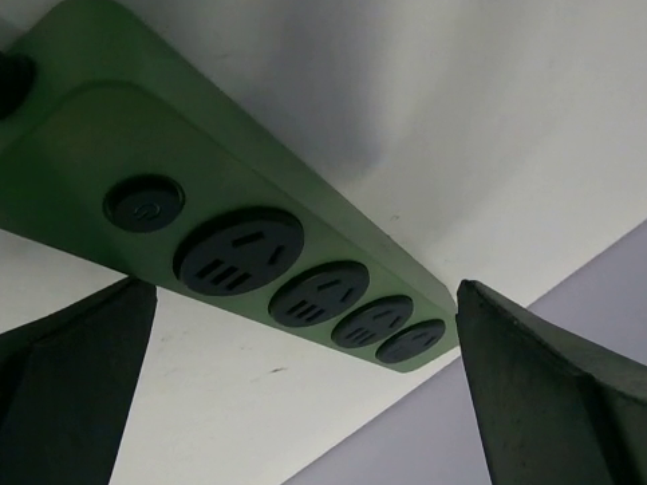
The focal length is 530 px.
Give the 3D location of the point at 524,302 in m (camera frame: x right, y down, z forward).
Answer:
(0.142, 0.042, 0.370)

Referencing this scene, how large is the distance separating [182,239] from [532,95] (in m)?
0.135

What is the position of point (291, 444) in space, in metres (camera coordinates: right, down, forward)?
(-0.026, 0.166, 0.436)

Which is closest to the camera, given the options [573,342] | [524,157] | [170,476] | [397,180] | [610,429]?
[610,429]

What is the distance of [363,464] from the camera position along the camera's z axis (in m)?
0.470

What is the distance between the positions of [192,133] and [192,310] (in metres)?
0.124

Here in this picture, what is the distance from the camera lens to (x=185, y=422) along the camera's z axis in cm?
31.4

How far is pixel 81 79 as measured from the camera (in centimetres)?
9.3

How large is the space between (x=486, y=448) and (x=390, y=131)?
0.101m

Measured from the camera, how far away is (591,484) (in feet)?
0.244

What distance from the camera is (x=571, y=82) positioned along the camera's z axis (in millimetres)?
189

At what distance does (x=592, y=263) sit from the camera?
34.8 centimetres

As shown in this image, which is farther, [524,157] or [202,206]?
[524,157]

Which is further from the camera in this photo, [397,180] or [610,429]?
[397,180]

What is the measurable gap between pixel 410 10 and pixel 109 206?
0.302ft

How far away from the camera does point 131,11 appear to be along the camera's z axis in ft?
0.364

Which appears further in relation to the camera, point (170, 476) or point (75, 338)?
point (170, 476)

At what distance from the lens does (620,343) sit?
330 mm

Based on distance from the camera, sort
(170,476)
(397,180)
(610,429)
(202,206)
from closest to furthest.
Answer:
(610,429) → (202,206) → (397,180) → (170,476)

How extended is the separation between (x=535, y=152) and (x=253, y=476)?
385 millimetres

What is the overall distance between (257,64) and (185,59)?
0.74 inches

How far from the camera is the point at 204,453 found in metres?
0.373

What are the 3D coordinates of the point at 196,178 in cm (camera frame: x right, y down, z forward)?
(-2.9, -1.4, 11.8)
